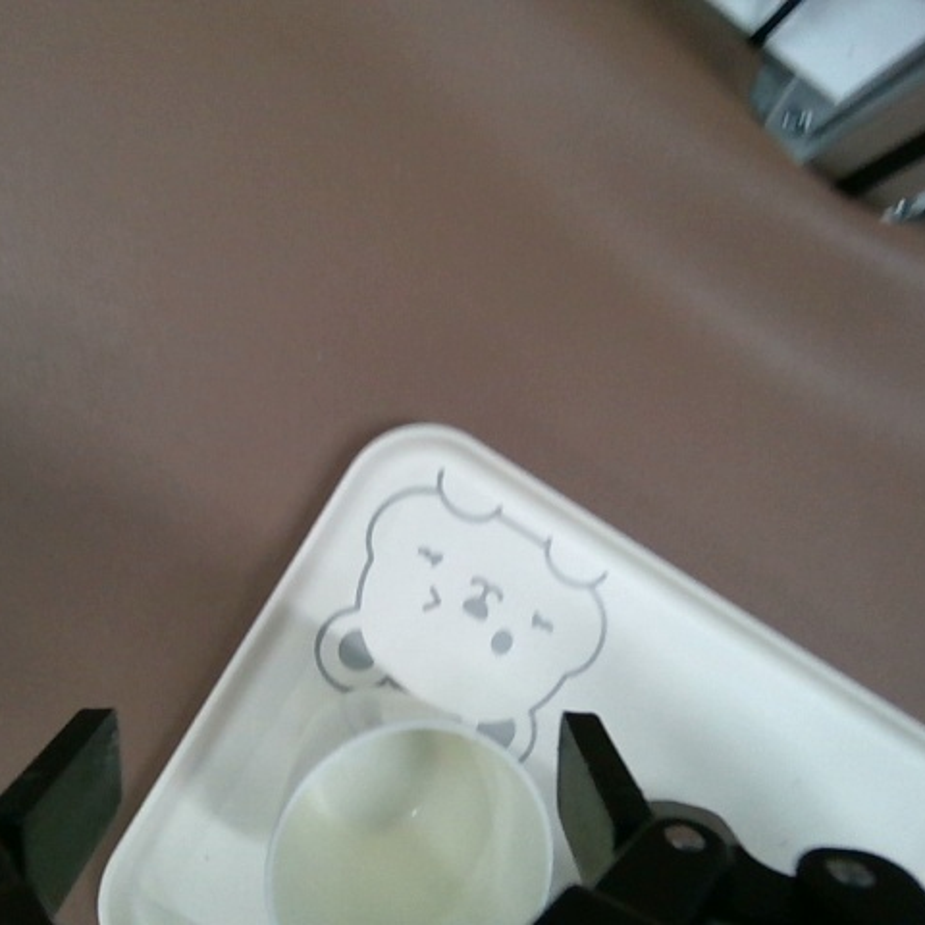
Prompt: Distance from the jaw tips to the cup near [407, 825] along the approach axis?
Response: 10.1 cm.

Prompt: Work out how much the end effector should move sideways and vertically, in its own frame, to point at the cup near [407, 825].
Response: Right by 1.8 cm and down by 7.6 cm.

